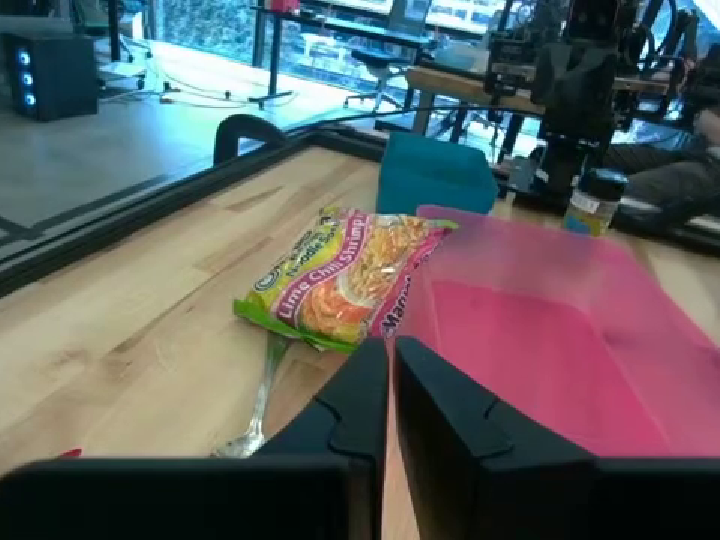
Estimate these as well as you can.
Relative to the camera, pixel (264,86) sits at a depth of 4.46 meters.
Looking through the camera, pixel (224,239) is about 0.45 meters away.
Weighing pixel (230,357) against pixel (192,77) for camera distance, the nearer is pixel (230,357).
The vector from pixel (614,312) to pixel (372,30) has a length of 4.13 meters.
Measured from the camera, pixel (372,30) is 4.03 meters away.
